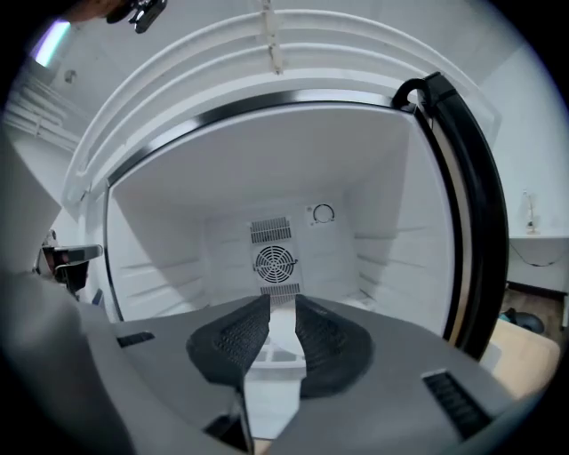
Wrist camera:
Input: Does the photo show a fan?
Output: Yes
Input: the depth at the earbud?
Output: This photo doesn't show any earbud.
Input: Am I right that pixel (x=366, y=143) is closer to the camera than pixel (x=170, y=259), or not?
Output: Yes
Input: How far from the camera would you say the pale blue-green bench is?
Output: I can't find the pale blue-green bench in this picture.
